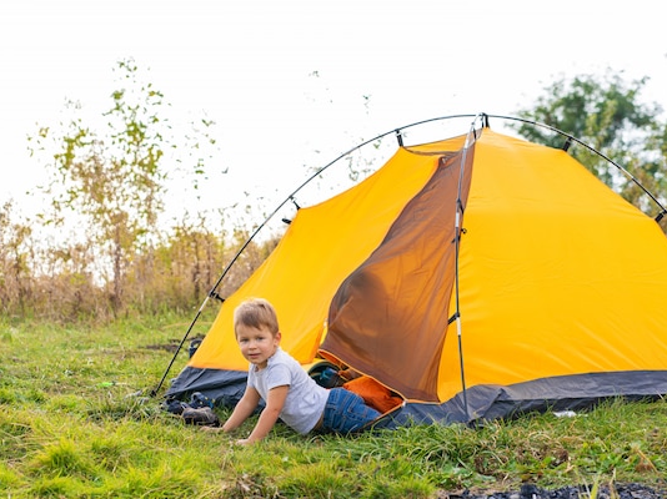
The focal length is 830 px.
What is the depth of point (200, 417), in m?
4.395
